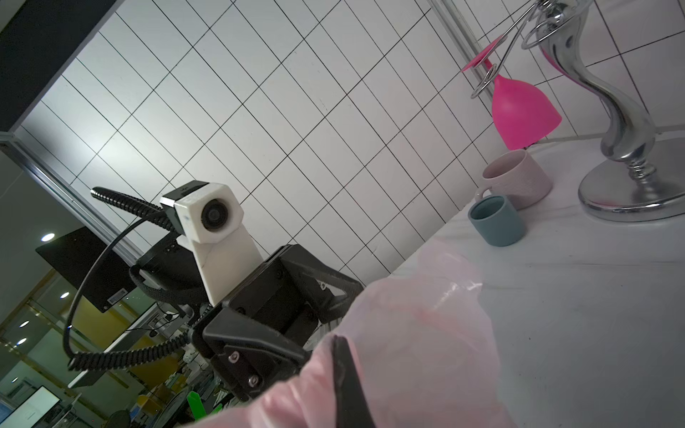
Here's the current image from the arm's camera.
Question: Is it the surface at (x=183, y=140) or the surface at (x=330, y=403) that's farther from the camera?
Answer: surface at (x=183, y=140)

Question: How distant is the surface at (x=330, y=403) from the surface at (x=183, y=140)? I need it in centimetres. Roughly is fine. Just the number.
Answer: 70

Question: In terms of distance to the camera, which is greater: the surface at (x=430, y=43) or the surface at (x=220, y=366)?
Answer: surface at (x=430, y=43)

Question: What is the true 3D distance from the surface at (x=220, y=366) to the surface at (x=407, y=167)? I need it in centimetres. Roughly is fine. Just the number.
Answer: 64

